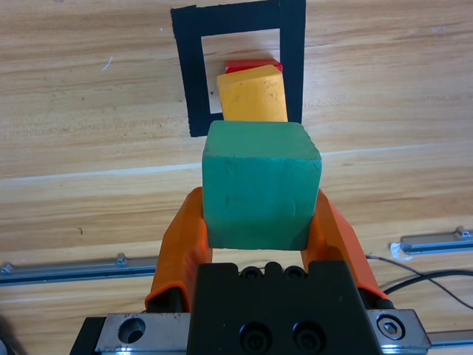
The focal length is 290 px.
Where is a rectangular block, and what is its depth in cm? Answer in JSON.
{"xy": [261, 166], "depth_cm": 9.7}
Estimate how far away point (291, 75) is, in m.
0.244
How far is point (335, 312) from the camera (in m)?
0.065
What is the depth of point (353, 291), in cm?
7.1
